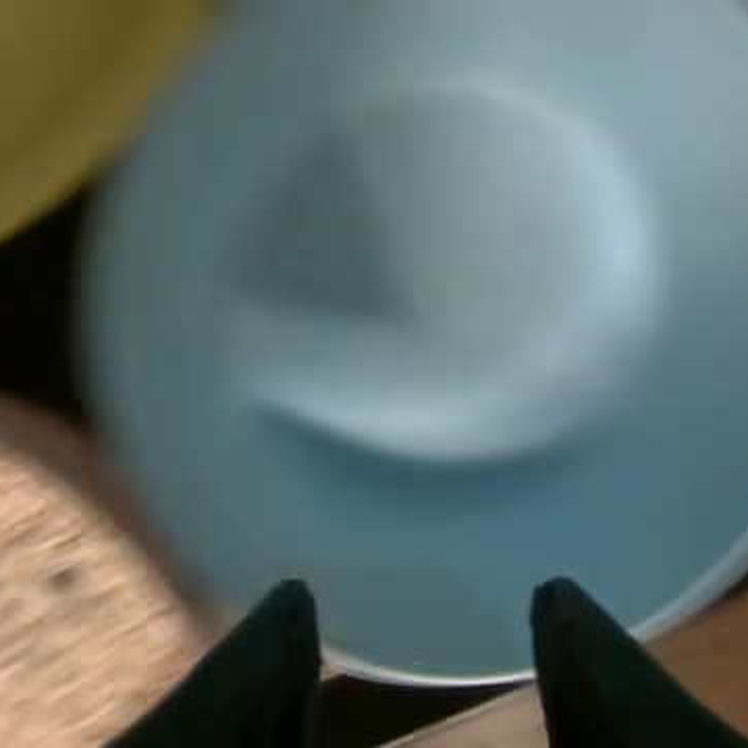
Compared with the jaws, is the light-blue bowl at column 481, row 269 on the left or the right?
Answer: right
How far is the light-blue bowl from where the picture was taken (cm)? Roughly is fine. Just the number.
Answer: 14
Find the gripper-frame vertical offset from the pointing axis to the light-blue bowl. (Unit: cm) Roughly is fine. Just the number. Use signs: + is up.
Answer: 3
